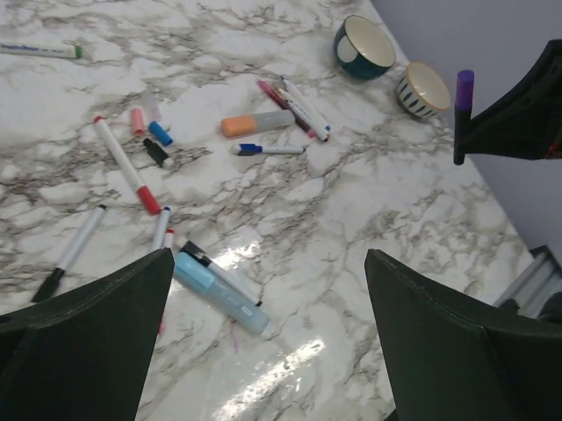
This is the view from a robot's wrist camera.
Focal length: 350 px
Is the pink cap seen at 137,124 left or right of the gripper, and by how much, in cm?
left 15.8 centimetres
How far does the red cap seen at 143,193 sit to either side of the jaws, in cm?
left 13.9 centimetres
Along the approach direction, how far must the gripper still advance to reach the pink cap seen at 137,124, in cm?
24.3 centimetres
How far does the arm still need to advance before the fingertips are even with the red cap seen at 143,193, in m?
0.165 metres
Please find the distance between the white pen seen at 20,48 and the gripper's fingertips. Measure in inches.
15.5 inches
